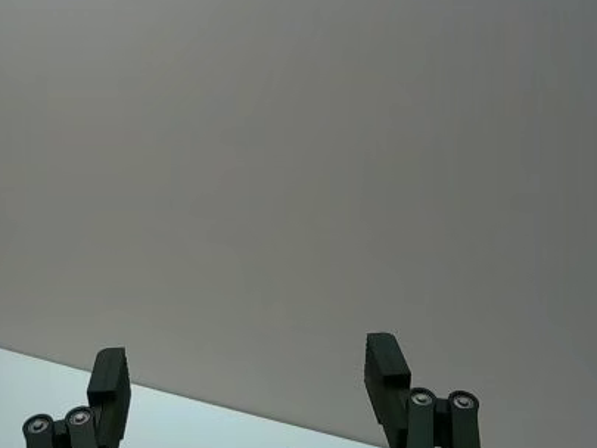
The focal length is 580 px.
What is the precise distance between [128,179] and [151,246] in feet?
0.232

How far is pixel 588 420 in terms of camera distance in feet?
1.378

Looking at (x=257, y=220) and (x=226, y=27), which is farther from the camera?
(x=257, y=220)

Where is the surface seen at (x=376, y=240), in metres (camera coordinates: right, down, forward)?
(0.058, 0.012, 0.453)

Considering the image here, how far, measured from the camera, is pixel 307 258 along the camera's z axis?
0.486 m

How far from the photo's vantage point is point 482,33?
373 millimetres

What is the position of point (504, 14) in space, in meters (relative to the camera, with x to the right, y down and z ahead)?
(0.126, -0.130, 0.364)

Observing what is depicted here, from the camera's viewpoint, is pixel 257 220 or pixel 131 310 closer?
pixel 257 220

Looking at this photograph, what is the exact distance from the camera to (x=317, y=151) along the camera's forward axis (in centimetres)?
45.2

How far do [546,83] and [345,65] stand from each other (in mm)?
131

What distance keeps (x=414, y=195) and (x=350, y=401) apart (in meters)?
0.194

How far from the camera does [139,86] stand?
51.2 centimetres

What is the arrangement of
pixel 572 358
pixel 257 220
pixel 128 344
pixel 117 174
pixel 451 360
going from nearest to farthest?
1. pixel 572 358
2. pixel 451 360
3. pixel 257 220
4. pixel 117 174
5. pixel 128 344

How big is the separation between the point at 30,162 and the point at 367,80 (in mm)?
402

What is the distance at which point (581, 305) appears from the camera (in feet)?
1.306

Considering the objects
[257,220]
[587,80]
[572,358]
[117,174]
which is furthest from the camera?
[117,174]

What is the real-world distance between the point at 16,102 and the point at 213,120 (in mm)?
259

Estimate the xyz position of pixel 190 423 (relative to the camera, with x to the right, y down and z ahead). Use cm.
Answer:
(-10.3, 19.0, 55.6)

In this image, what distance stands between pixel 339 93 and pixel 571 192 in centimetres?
16.5

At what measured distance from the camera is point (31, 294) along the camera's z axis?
68.6 centimetres

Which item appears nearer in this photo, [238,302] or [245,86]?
[245,86]

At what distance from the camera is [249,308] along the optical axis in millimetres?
531

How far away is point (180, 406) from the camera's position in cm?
58.4
